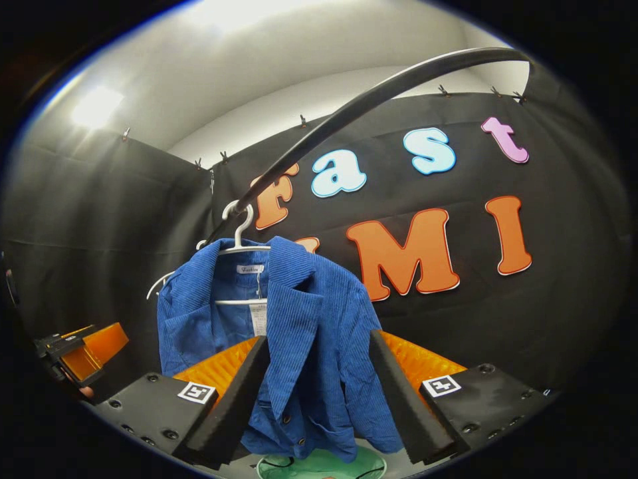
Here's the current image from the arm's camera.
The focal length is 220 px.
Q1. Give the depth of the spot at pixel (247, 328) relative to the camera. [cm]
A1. 31.6

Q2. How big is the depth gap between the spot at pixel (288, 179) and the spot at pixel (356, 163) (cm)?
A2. 11.2

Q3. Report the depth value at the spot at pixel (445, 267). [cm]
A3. 57.2

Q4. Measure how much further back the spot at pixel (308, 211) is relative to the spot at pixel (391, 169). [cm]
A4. 11.0

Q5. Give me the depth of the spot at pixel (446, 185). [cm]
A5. 59.6

